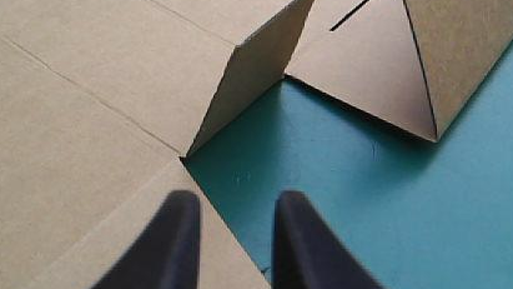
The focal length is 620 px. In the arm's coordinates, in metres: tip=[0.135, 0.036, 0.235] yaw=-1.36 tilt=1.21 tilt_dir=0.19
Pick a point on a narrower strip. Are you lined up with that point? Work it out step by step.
Narrower strip: pixel (473, 1)
Where the gripper would land, going straight down: below the picture
Error right in the picture ≈ 0.156 m
Error up in the picture ≈ 0.249 m
Picture right, in the arm's axes = (cos(yaw), sin(yaw)) = (cos(-1.36), sin(-1.36)) = (0.209, -0.978)
Picture up, in the arm's axes = (-sin(yaw), cos(yaw)) = (0.978, 0.209)
Move = error right × picture right + error up × picture up = 0.156 × (0.209, -0.978) + 0.249 × (0.978, 0.209) = (0.276, -0.101) m
Target = tip + move = (0.135, 0.036) + (0.276, -0.101) = (0.411, -0.065) m
Length of the move = √(0.276² + (-0.101)²) = 0.294 m
Lined up (within 0.02 m)? 0.294 ≥ 0.02, so no
